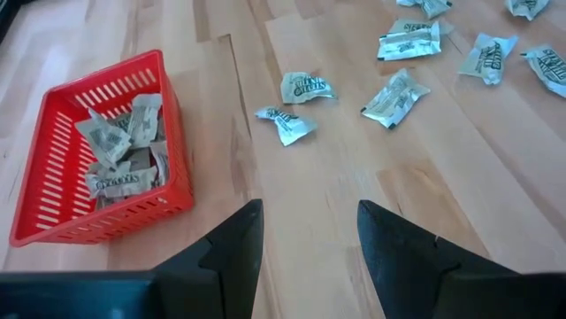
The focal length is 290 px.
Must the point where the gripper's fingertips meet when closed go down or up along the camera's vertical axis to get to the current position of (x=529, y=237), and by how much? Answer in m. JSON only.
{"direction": "down", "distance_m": 0.027}

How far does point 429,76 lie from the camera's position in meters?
0.26

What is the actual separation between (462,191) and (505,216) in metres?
0.03

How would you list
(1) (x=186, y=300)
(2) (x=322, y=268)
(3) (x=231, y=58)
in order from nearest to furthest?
(1) (x=186, y=300), (2) (x=322, y=268), (3) (x=231, y=58)

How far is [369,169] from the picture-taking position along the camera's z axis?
220mm

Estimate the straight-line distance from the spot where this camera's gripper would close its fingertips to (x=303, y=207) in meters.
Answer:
0.11

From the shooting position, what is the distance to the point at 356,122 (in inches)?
9.62

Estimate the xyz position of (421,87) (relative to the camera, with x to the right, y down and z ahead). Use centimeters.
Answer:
(11.9, -6.5, 24.9)

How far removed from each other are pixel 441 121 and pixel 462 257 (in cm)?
19.5

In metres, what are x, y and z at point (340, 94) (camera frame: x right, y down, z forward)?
(0.050, -0.062, 0.264)

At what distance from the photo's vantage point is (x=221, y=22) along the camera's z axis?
362 mm

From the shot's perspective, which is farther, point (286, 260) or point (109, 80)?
point (109, 80)

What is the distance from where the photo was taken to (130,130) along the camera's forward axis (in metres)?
0.25

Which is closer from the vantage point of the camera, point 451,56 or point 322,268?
point 322,268

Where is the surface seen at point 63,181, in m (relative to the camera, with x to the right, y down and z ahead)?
(-0.179, 0.015, 0.229)

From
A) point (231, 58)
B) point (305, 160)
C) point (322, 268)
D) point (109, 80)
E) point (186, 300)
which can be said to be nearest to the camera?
point (186, 300)

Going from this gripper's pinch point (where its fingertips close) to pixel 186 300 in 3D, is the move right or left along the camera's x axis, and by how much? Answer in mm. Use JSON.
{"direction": "left", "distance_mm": 25}

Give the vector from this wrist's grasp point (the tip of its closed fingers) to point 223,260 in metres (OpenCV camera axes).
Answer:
(-0.024, 0.002, -0.047)

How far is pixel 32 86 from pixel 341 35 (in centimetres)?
39.4

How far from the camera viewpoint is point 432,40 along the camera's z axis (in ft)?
0.85

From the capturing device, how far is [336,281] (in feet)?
0.60

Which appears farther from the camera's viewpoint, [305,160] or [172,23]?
[172,23]

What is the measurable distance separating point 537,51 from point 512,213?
5.76 inches

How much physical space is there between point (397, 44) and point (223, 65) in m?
0.18

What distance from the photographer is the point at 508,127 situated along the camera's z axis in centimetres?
21.6

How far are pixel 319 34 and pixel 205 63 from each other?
0.13 metres

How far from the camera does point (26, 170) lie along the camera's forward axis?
0.21 m
